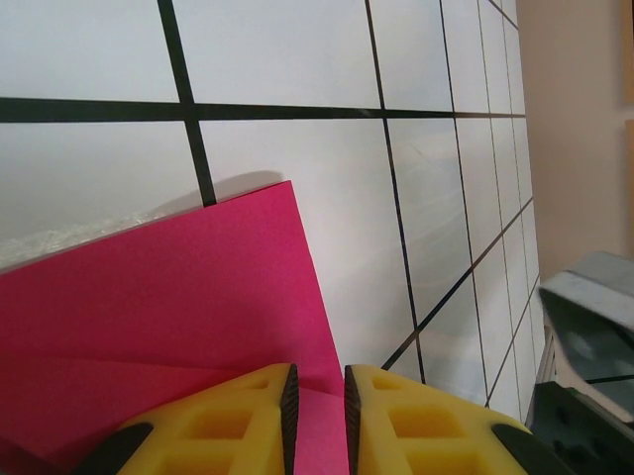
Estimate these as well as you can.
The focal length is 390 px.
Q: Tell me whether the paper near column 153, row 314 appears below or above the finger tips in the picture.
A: Above.
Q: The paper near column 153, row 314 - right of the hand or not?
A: No.
